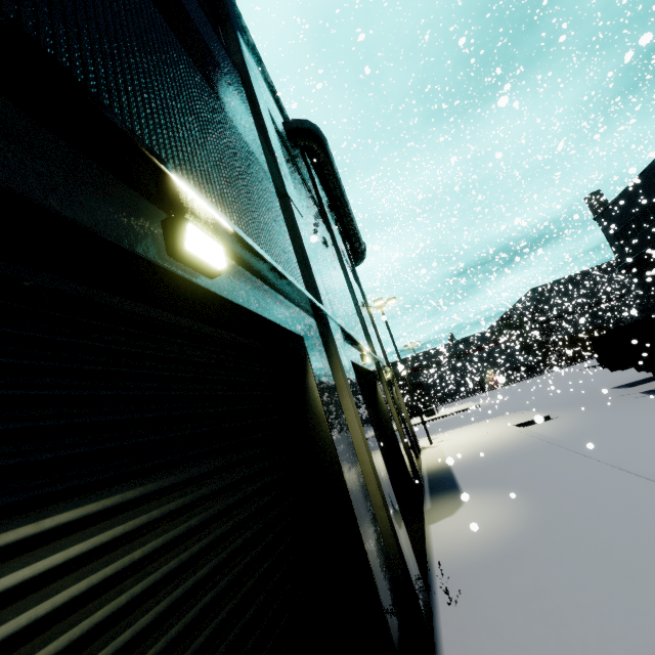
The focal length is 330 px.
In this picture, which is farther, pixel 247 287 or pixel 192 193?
pixel 247 287

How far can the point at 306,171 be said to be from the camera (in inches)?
598

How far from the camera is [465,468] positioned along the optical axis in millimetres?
12766

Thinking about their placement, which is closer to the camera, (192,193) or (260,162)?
(192,193)

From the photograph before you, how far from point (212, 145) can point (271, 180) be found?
2.74 meters

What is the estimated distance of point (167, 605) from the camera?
1628mm

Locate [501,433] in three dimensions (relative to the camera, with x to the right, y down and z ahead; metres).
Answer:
(9.17, 5.57, 17.22)

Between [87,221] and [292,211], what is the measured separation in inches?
193

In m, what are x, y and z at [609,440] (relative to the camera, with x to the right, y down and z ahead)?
(9.89, 3.97, 11.49)

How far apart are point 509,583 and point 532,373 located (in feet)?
221

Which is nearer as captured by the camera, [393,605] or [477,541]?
[393,605]

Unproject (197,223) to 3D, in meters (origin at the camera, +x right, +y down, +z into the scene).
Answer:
(-0.98, -0.78, 2.46)

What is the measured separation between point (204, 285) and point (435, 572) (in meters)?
6.86

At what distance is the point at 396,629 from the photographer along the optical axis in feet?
12.5

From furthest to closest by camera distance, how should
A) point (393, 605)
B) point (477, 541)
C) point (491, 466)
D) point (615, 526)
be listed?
1. point (491, 466)
2. point (477, 541)
3. point (615, 526)
4. point (393, 605)

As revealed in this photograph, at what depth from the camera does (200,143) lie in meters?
3.37

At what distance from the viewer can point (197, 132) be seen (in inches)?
134

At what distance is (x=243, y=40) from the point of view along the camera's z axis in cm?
816

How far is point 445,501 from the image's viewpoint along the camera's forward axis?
383 inches

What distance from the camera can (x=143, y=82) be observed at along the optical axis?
2.65 metres

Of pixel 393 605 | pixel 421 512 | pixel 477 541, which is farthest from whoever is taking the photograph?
pixel 421 512

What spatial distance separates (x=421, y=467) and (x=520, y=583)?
36.9 feet

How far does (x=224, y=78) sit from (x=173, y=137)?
12.6 feet
